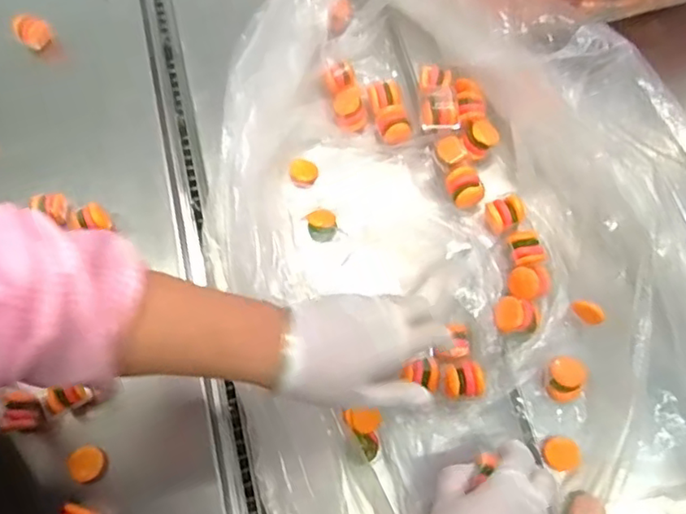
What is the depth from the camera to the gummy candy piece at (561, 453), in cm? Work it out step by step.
Edges: (541, 454), (581, 454)
Physical size parallel to the image plane ≈ 3.3 cm
Size in pixels = 581 − 541 = 40 px
Focal length ≈ 600 px
Depth = focal length × physical size ÷ size in pixels = 600 × 3.3 ÷ 40 = 49.5 cm
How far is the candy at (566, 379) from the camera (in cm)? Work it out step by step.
Edges: (566, 356), (566, 402)
Physical size parallel to the image plane ≈ 4.0 cm
Size in pixels = 402 − 356 = 46 px
Depth = focal length × physical size ÷ size in pixels = 600 × 4.0 ÷ 46 = 52.2 cm
